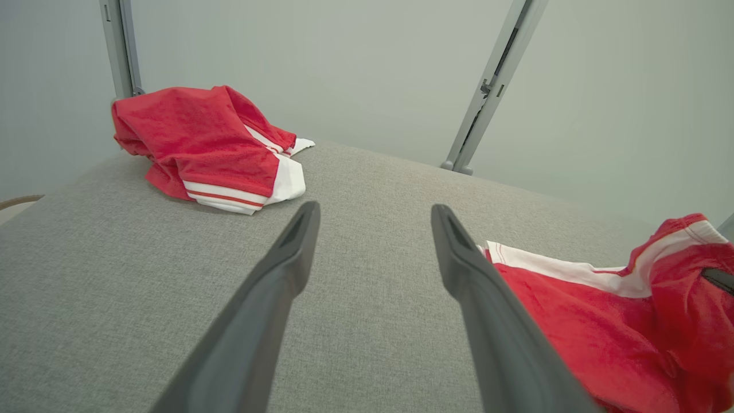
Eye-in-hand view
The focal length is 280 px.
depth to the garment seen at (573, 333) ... 254 mm.
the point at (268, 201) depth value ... 303 mm.
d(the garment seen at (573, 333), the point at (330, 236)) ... 251 mm.
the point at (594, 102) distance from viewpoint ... 779 mm.
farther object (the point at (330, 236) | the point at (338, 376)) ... The point at (330, 236).
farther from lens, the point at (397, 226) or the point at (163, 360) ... The point at (397, 226).
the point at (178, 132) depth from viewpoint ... 281 mm.
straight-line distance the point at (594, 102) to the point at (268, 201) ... 938 mm.
